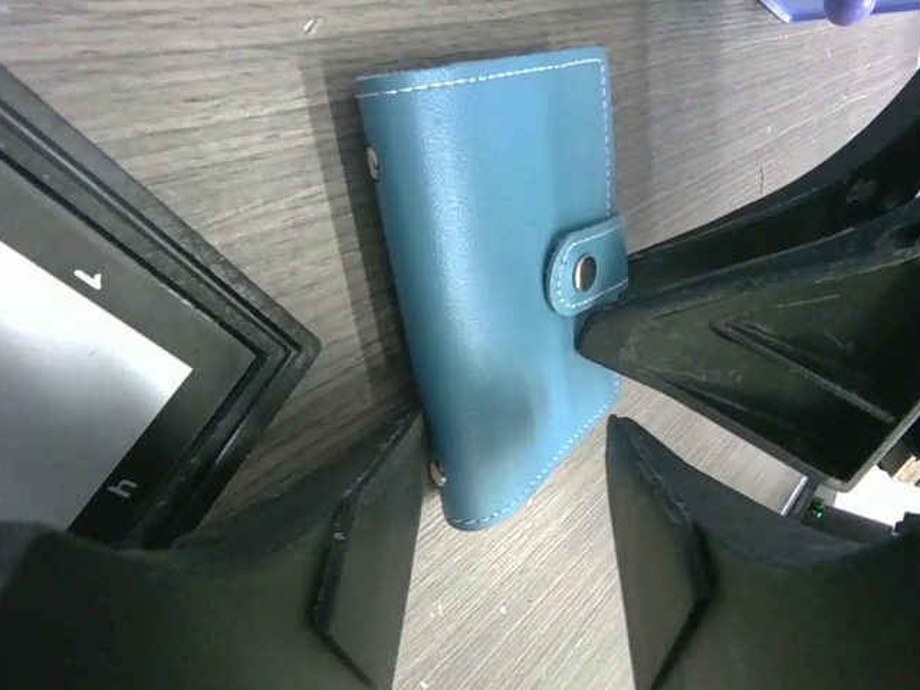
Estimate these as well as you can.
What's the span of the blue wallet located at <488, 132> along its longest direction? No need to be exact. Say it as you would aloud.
four inches
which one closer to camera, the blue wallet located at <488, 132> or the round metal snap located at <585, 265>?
the blue wallet
